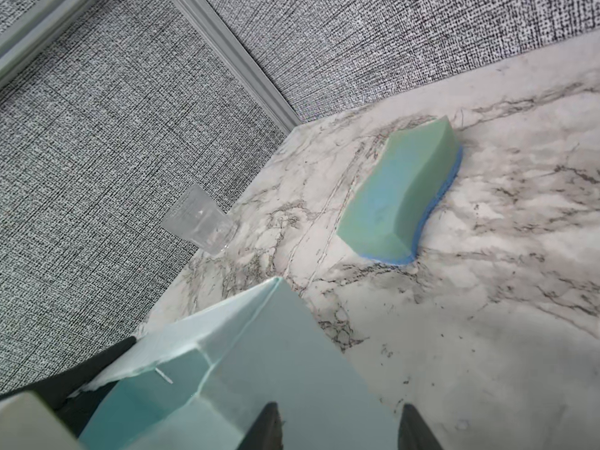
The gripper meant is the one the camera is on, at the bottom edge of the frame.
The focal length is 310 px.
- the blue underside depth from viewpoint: 236 millimeters
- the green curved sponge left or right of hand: right
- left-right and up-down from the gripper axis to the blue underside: right by 91 millimeters / up by 31 millimeters
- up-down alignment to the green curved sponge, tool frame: up by 27 millimeters
